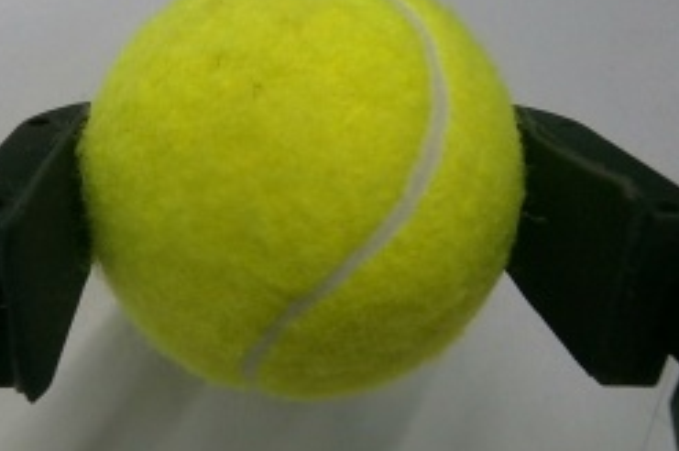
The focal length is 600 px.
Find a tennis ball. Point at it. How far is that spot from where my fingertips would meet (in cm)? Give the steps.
Where the fingertips would meet: at (281, 172), depth ≈ 10.8 cm
Tennis ball: at (301, 152), depth ≈ 7.5 cm
Ahead = object depth − fingertip depth = 7.5 − 10.8 = -3.3 cm
Right of the fingertips ≈ 0.1 cm
Down from the fingertips ≈ -0.1 cm
Distance = √(ahead² + right² + down²) = √((-3.3)² + 0.1² + (-0.1)²) = 3.3 cm
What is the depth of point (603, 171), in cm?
8.1
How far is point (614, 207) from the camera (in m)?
0.08
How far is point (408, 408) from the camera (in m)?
0.14
